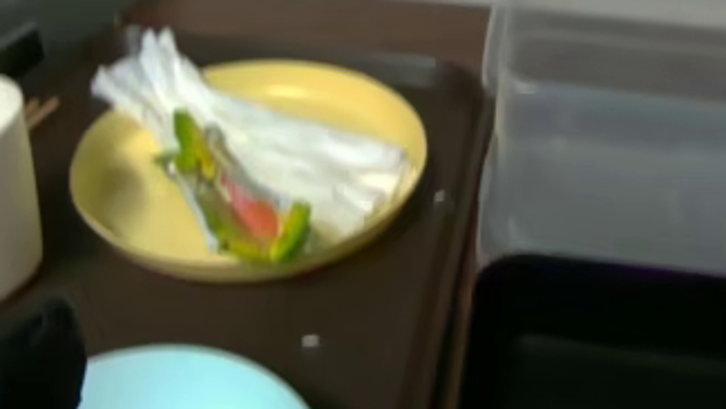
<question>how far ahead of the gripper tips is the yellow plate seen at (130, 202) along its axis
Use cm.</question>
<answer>24.5 cm</answer>
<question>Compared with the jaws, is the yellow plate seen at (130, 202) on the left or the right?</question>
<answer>Left</answer>
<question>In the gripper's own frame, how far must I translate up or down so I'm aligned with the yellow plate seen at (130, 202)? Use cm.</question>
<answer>13.2 cm down</answer>
